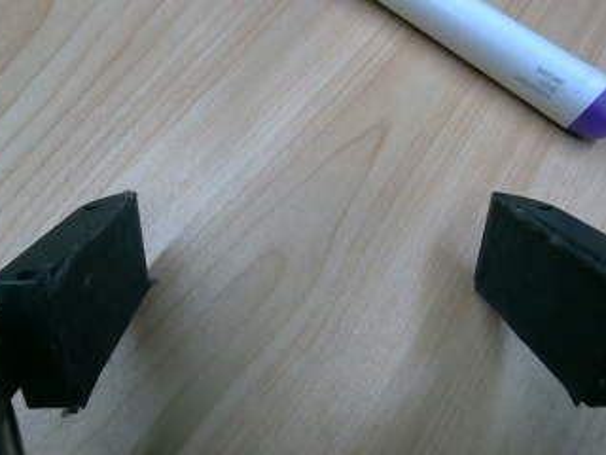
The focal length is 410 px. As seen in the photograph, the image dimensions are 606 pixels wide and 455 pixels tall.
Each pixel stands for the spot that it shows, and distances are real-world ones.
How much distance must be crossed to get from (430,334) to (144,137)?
9.1cm

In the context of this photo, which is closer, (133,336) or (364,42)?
(133,336)

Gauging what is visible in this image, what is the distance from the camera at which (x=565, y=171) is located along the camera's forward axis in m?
0.117

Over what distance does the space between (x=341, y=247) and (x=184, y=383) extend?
4.8 centimetres

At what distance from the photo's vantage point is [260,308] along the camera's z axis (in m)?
0.096

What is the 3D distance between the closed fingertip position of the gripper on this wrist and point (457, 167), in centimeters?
4.3

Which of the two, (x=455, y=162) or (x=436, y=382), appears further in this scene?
(x=455, y=162)

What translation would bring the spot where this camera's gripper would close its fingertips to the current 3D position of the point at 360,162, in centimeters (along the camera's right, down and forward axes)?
(1.2, -2.0, 0.2)

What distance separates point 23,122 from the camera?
0.114 metres

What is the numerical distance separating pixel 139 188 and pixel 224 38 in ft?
0.191

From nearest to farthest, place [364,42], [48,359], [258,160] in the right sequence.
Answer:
1. [48,359]
2. [258,160]
3. [364,42]

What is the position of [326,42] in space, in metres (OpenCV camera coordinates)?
(0.007, -0.059, 0.132)

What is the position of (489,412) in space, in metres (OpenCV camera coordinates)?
(0.040, 0.040, 0.090)

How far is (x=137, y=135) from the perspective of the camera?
11.4 cm

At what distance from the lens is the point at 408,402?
0.295 feet

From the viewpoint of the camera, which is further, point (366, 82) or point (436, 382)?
point (366, 82)

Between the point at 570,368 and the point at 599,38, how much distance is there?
0.126 metres

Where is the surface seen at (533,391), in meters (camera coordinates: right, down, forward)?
(0.051, 0.036, 0.093)

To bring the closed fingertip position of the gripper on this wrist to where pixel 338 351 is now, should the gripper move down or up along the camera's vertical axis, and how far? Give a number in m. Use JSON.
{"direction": "down", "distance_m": 0.026}

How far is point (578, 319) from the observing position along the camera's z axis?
62 mm

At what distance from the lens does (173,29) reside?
0.131 meters

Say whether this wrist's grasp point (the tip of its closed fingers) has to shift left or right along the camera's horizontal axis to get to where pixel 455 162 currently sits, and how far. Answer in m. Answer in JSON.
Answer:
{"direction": "right", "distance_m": 0.038}

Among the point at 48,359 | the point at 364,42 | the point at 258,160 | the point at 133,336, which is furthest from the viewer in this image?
the point at 364,42

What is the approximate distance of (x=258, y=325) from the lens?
0.095 m

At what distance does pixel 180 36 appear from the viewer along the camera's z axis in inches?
5.13

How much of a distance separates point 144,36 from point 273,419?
0.392 ft

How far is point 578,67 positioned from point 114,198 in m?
0.121
